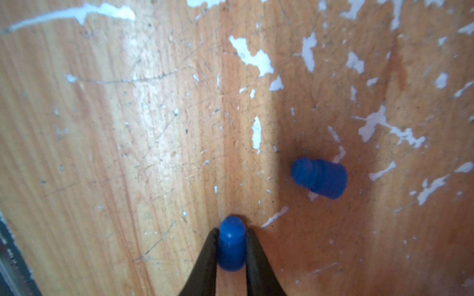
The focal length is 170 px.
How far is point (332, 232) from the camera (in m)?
0.099
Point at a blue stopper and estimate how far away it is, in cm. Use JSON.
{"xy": [320, 175], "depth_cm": 7.4}
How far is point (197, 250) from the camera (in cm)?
9.9
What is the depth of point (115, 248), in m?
0.097
